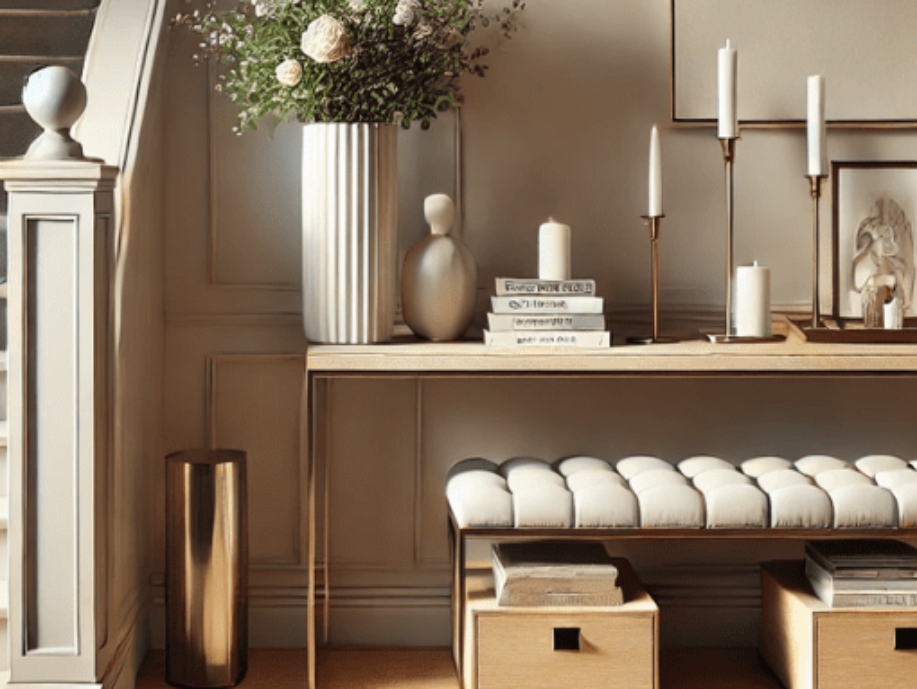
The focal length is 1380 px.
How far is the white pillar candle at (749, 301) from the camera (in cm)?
328.7
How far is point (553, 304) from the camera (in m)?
3.26
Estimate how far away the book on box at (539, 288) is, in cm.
328.3
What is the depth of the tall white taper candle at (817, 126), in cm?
332.0
